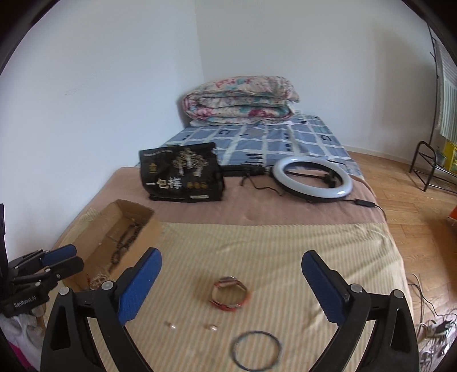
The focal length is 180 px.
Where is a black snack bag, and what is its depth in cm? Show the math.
Pixel: (181, 175)
Edges: (179, 145), (184, 202)
Apparent span = sqrt((184 - 179)**2 + (202 - 145)**2) = 57 px
True span ~ 15.2 cm
Distance = focal length * true span / apparent span = 180 * 15.2 / 57 = 48.0 cm
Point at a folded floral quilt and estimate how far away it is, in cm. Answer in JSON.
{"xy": [239, 100], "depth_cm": 98.4}
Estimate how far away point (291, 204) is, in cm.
42.6
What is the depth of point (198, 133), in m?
1.02
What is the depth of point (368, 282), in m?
0.22
